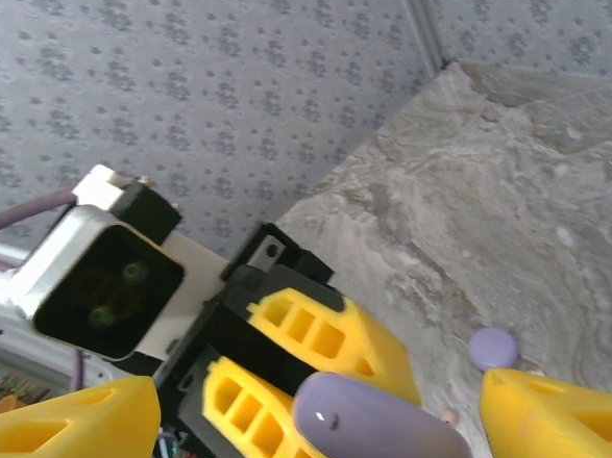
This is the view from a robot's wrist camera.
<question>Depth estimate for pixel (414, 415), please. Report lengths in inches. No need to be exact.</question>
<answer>The depth is 4in.</answer>
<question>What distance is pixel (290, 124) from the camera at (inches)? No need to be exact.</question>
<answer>Somewhere near 32in.</answer>
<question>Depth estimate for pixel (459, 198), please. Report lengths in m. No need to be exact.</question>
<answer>It's roughly 0.60m from the lens.</answer>
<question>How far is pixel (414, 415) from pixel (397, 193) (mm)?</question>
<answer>599mm</answer>
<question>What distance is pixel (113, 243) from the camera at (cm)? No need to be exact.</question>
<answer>Roughly 13cm.</answer>
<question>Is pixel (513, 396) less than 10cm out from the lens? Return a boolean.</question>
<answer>True</answer>
